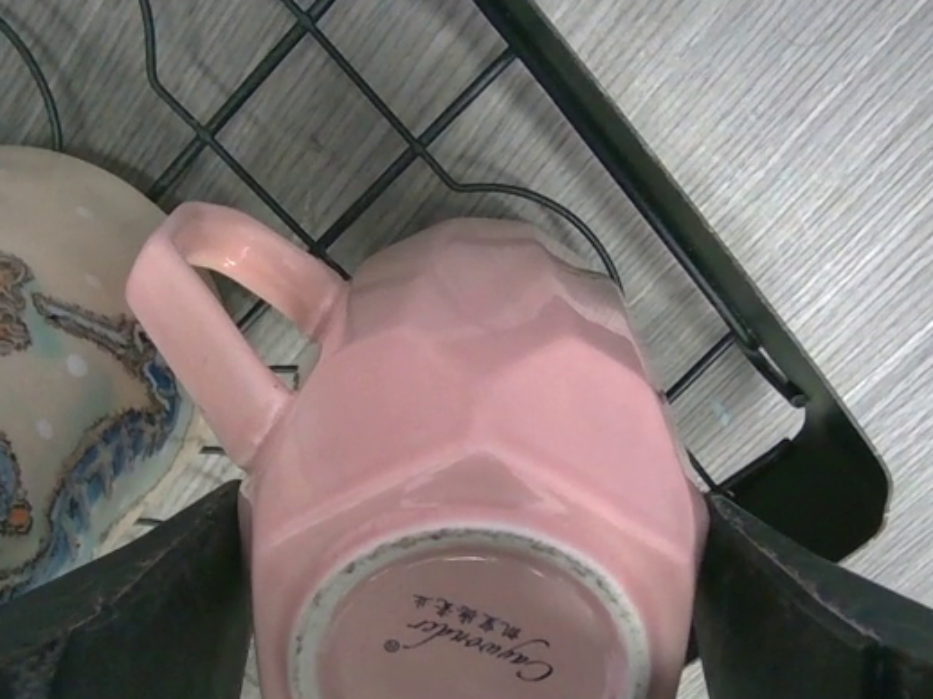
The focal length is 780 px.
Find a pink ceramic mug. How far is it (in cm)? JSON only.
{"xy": [472, 505], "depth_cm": 9.9}
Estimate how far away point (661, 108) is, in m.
0.20
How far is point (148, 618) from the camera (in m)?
0.10
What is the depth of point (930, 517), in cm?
25.1
